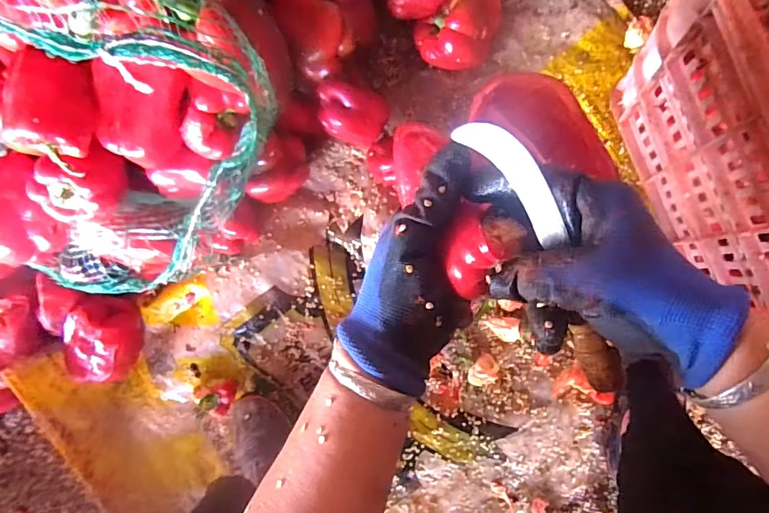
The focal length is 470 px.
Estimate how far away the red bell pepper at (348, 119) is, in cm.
57.8
